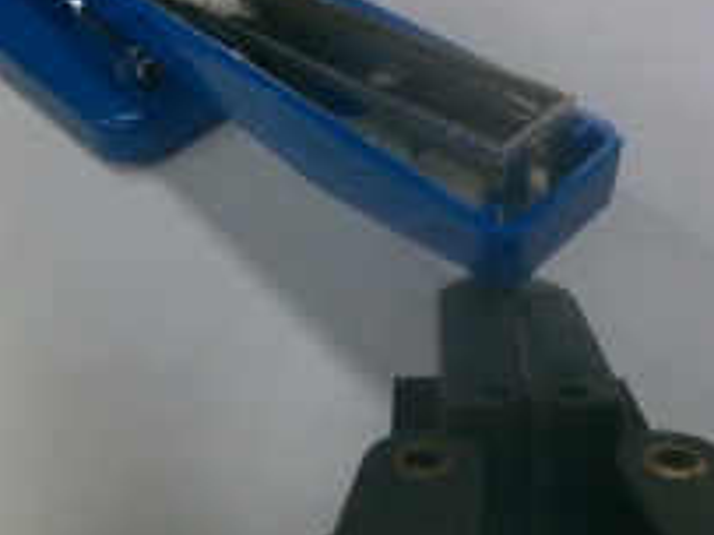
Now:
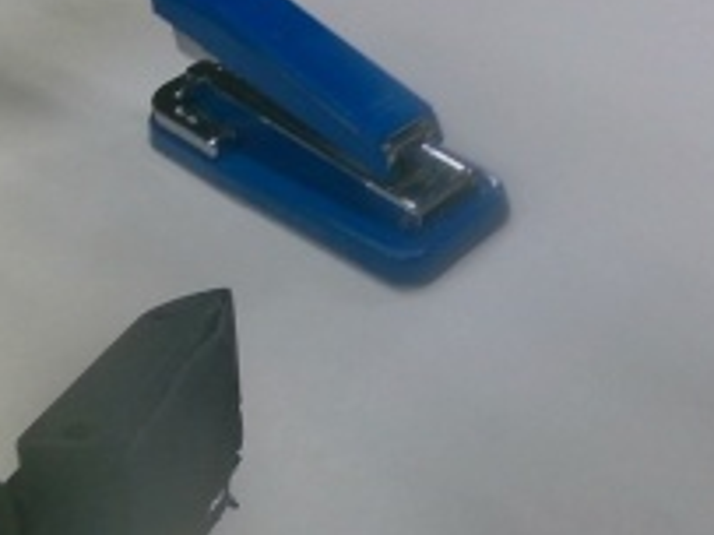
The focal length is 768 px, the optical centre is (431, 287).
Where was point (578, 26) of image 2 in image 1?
out of view
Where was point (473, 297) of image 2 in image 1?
[214, 183]
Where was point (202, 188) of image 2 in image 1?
out of view
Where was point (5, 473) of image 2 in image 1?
out of view
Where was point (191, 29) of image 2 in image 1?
out of view
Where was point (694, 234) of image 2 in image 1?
hidden
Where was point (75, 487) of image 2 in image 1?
moved
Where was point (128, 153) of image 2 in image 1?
out of view
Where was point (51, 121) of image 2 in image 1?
out of view
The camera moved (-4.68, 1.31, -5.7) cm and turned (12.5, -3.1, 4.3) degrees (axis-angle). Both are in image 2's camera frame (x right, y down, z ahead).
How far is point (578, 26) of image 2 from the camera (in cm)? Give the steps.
Same point in image 1: out of view, so can't triangulate
Estimated depth: about 32.0 cm
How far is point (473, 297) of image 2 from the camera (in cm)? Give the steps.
Same point in image 1: (214, 183)
Lens distortion: small
Without the rotation = (214, 183) rotated by (-12.5, 3.1, -4.3) degrees = (258, 366)
Parallax in x = 258 - 473 = -215 px
Pixels from centre = 258 - 431 = -173 px
Depth = (focal length * move right - pixels from centre * move ahead) / parallax = (768 * (-4.68) - (-173) * (-5.7)) / (-215) = (-3594.24 - 986.1) / (-215) = -4580.34 / (-215) = 21.3 cm
